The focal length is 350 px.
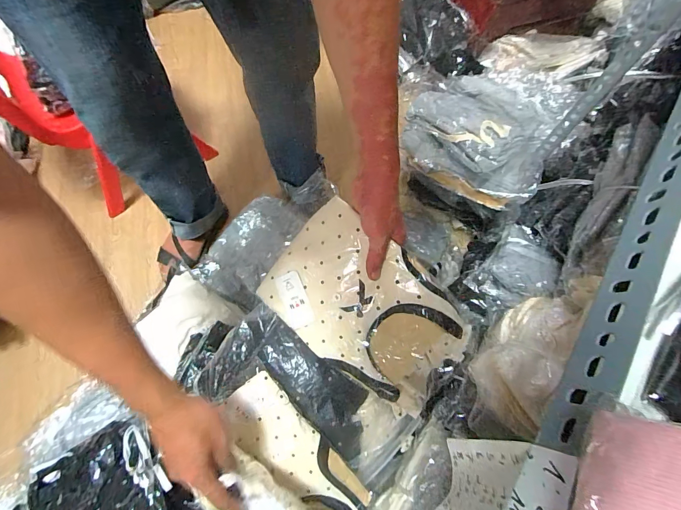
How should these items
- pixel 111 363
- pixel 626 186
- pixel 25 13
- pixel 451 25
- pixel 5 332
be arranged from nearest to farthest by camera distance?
pixel 111 363 < pixel 25 13 < pixel 626 186 < pixel 5 332 < pixel 451 25

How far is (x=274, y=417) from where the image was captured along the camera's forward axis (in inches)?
19.14

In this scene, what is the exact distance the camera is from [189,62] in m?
1.17

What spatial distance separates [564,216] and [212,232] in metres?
0.81

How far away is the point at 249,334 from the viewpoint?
1.721 ft

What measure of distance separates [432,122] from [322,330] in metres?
0.47

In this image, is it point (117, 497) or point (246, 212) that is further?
point (246, 212)

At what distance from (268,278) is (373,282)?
0.17 meters

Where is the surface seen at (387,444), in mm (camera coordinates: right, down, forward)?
(69, 278, 514)

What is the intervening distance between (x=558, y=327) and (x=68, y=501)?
721 mm

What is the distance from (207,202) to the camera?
871 mm

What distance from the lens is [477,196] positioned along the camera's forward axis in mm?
688

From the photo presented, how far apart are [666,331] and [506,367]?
0.23 meters

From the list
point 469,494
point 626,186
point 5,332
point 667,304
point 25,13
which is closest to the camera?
point 667,304

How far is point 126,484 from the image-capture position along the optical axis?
504 mm

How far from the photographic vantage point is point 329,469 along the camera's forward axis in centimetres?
48.5

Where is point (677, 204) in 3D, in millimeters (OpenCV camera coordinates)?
(213, -32, 222)

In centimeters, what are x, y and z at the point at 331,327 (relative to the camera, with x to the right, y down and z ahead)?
(-1.2, 10.3, 49.5)

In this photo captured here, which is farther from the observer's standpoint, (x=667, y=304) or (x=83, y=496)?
(x=83, y=496)

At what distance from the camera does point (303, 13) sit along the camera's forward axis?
0.55m

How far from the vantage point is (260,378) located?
49.5 cm

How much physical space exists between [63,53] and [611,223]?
0.73 meters
